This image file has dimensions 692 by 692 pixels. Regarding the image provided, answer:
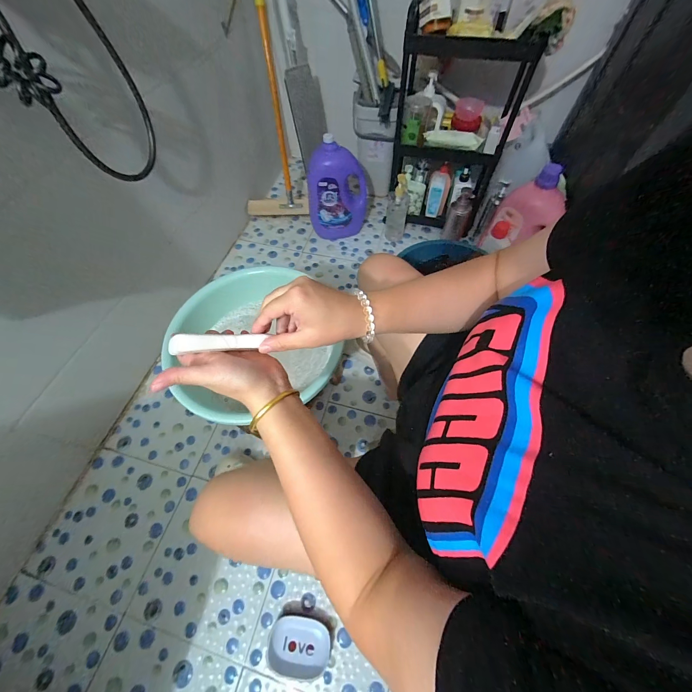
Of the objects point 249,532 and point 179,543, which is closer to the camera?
point 249,532

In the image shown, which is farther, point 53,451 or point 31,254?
point 53,451

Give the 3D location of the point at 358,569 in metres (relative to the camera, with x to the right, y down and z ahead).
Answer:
(0.010, 0.175, 0.228)

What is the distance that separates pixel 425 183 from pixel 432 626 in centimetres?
130.2

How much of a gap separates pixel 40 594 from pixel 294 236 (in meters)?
1.301

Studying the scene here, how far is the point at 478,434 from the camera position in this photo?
0.652 feet

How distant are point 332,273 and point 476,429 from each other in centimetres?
102.6

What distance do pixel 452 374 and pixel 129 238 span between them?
942mm

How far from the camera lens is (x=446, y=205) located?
1.167m

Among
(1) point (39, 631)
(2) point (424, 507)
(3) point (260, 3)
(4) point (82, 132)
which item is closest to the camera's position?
(2) point (424, 507)

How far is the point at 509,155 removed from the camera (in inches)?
41.09

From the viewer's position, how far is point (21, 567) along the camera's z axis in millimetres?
704

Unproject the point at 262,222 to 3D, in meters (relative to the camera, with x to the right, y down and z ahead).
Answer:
(-0.370, -0.548, 1.288)

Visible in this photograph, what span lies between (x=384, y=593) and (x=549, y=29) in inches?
45.91

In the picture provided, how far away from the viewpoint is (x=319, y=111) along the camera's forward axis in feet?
4.021

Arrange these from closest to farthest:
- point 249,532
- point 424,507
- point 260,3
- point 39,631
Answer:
1. point 424,507
2. point 249,532
3. point 39,631
4. point 260,3

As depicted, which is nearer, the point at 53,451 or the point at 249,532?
the point at 249,532

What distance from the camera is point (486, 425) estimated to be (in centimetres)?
19.8

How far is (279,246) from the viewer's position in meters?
1.226

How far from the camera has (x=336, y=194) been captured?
3.449 feet

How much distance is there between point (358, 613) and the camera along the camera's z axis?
21.8 cm

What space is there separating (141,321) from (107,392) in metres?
0.227

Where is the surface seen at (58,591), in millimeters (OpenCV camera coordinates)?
(-685, 585, 693)
